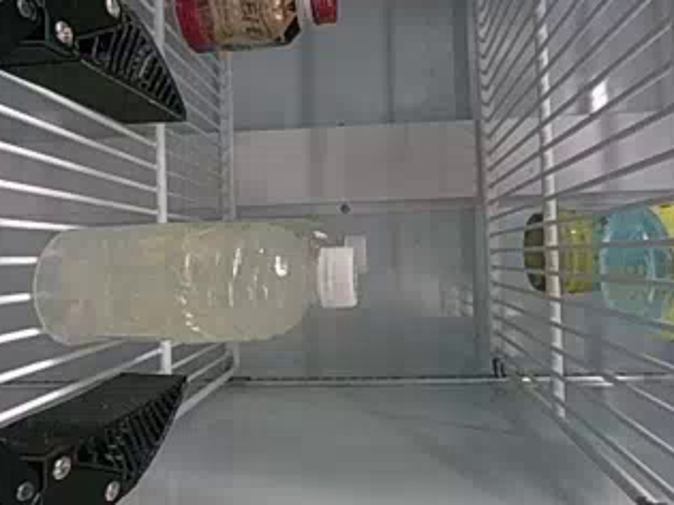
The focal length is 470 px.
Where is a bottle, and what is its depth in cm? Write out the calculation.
Location: (182, 283)
Endpoints: (34, 289), (353, 277)
Size in the image = sqrt((353 - 34)**2 + (289 - 277)**2) = 319 px
Actual size ~ 14.8 cm
Distance from the camera = focal length * actual size / size in the image = 470 * 14.8 / 319 = 21.8 cm
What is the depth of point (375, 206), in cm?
51.6
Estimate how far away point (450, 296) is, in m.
0.512
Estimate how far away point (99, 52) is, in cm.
12.8
